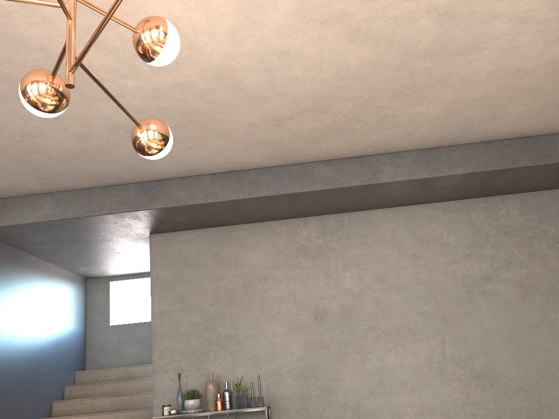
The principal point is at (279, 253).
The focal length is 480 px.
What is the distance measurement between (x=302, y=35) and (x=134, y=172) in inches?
89.3

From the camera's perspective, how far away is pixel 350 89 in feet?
11.7

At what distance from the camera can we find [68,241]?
17.7 feet

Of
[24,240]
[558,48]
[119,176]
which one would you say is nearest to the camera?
[558,48]

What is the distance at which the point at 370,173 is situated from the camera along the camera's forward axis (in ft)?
15.0

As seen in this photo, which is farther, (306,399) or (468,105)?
(306,399)

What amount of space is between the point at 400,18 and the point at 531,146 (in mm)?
2361

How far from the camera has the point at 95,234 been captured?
5238mm

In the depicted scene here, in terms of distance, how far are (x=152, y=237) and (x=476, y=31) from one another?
3743 millimetres

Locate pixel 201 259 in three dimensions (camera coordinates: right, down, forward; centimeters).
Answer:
(-86, 7, 527)

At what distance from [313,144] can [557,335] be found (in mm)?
3079

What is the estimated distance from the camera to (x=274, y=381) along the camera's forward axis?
16.0 ft

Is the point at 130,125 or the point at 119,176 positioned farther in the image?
the point at 119,176

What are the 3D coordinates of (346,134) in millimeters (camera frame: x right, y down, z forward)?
(588, -1040, 4205)

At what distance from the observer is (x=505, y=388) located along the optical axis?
15.5ft

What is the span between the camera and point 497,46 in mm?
3223

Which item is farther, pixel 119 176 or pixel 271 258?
pixel 271 258

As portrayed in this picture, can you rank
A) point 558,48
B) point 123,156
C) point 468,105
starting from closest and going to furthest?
point 558,48, point 468,105, point 123,156

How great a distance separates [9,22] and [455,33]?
264cm

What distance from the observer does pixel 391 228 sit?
17.1 ft

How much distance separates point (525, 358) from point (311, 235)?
2467 millimetres

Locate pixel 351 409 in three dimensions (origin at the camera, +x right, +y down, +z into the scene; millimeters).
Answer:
(715, 1546, 4764)

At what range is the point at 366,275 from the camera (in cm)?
510
